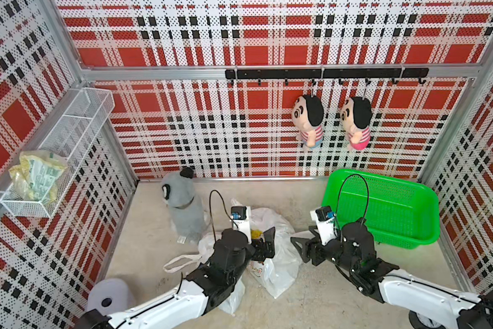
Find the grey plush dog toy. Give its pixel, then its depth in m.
(187, 214), 1.007 m
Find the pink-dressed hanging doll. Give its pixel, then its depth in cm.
(356, 114), 94.0 cm
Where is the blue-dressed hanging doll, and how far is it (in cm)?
(308, 109), 92.8 cm
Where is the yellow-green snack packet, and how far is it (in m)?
(36, 175), 0.638 m
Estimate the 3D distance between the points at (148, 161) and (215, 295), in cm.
78.8
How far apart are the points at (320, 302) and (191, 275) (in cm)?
44.9
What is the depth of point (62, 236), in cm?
84.9
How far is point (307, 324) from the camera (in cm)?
87.2
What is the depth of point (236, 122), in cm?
108.7
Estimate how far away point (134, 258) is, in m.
1.03
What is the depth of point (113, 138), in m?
1.08
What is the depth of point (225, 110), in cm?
105.0
